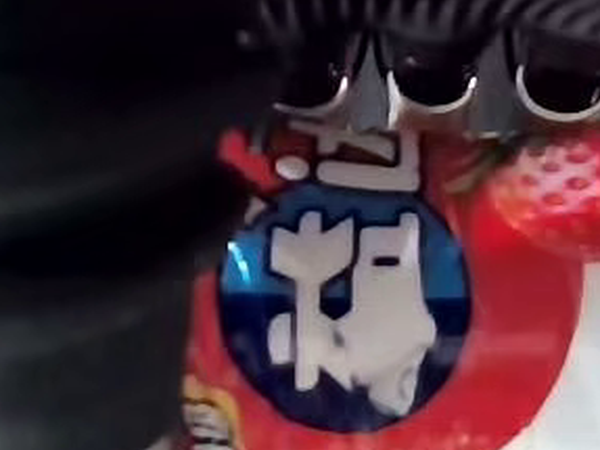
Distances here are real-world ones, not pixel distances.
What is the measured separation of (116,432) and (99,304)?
0.02m

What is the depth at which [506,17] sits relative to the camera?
7.8 centimetres

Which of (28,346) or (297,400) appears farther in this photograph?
(297,400)

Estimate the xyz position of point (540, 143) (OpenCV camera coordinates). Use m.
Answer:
(0.034, -0.011, 0.094)

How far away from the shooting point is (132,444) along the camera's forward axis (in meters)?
0.06

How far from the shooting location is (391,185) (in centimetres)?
8.9

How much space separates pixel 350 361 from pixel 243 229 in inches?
0.88

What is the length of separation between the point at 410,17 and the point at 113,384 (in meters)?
0.05

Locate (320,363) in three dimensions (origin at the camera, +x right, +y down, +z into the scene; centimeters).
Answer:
(0.3, 1.8, 8.2)

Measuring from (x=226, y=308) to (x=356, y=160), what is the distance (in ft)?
0.09

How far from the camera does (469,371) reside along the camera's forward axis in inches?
3.33

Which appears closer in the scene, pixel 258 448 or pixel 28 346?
pixel 28 346

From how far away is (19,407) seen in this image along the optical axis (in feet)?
0.18

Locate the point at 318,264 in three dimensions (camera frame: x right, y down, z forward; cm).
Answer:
(0.2, 0.5, 8.4)

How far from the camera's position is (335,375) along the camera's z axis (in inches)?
3.25

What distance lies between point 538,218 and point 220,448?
0.05 m

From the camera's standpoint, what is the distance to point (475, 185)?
0.09 m

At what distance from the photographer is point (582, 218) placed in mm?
88

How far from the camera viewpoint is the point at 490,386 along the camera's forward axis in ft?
0.28

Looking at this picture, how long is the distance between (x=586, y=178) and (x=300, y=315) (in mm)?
44

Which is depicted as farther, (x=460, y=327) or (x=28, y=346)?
(x=460, y=327)
